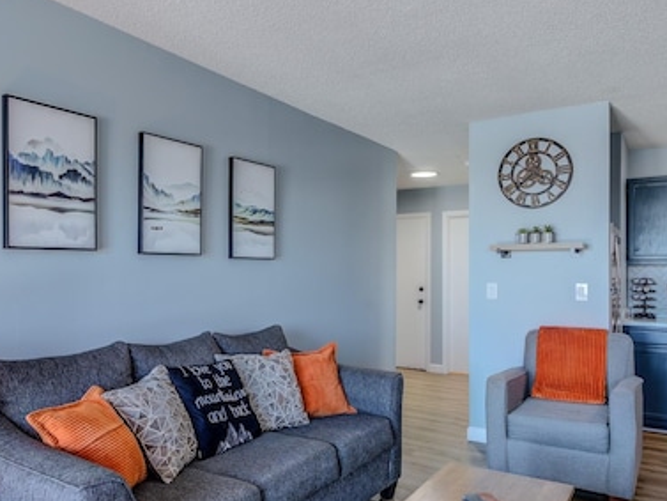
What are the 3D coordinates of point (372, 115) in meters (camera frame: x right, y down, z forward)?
(0.27, -0.95, 4.01)

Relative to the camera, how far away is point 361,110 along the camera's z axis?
3.89 meters

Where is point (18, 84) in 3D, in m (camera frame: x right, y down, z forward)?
(-1.29, -0.68, 2.25)

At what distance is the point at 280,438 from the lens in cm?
250

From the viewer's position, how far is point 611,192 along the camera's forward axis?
4102 mm

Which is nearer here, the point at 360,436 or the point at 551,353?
the point at 360,436

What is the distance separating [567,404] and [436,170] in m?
3.26

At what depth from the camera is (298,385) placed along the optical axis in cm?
285

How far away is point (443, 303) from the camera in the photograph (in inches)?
275

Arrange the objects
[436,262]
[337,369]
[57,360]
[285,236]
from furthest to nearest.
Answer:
1. [436,262]
2. [285,236]
3. [337,369]
4. [57,360]

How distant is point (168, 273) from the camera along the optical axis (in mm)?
2890

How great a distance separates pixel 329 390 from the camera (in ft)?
9.59

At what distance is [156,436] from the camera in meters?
2.03

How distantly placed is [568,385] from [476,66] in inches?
78.0

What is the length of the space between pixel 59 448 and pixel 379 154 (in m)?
3.71

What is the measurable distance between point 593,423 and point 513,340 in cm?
109

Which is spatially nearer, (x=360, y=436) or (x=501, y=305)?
(x=360, y=436)

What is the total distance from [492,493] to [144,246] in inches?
75.3

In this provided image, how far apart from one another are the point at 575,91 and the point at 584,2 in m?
1.18

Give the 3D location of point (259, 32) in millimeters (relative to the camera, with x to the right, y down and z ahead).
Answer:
(-357, -1031, 2670)

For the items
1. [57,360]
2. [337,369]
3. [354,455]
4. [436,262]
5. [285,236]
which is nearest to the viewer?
[57,360]

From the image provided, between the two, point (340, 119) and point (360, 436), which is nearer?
point (360, 436)

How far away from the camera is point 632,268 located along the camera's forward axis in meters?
4.98
